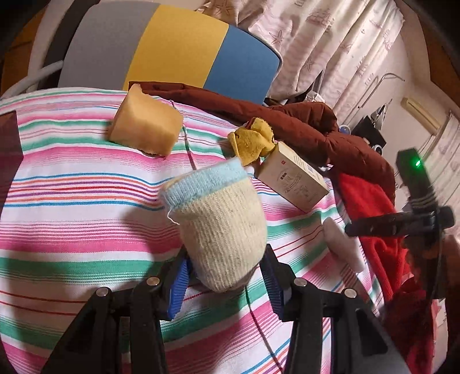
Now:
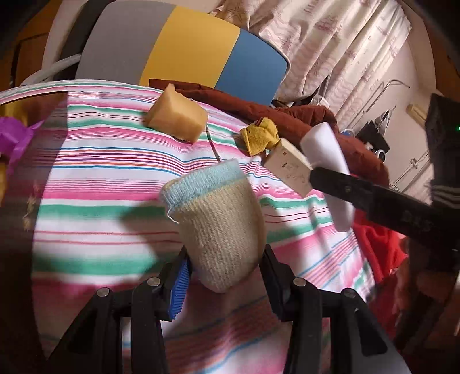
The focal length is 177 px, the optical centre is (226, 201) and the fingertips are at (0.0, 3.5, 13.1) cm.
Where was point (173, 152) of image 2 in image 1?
[139, 173]
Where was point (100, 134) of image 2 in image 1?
[54, 157]
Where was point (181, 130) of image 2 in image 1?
[149, 142]
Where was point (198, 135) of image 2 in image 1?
[171, 146]
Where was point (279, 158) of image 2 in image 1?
[277, 168]
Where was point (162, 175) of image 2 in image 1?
[118, 209]
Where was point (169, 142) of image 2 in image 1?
[135, 159]
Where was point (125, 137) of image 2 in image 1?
[82, 158]
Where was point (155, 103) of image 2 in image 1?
[118, 110]
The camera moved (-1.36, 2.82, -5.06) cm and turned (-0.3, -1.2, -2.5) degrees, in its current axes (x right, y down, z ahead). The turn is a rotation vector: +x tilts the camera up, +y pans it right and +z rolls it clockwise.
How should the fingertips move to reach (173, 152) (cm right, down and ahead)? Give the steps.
Match in image 1: (139, 173)
Lens distortion: too large to triangulate
Depth by eye: about 20.1 cm
Right of the camera: about -6.3 cm
Down from the camera: about -5.8 cm
From the fingertips = (right, down, depth) - fingertips = (-6.3, -5.8, 20.1) - (0.0, 3.5, 13.1) = (-6.3, -9.3, 7.0) cm
Would closing now pinch that exact spot? no
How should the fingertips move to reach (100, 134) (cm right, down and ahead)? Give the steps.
Match in image 1: (54, 157)
Lens distortion: too large to triangulate
Depth by eye: about 15.6 cm
Right of the camera: about -14.5 cm
Down from the camera: about -7.7 cm
From the fingertips = (right, down, depth) - fingertips = (-14.5, -7.7, 15.6) - (0.0, 3.5, 13.1) = (-14.5, -11.2, 2.5) cm
Would closing now pinch that exact spot? no
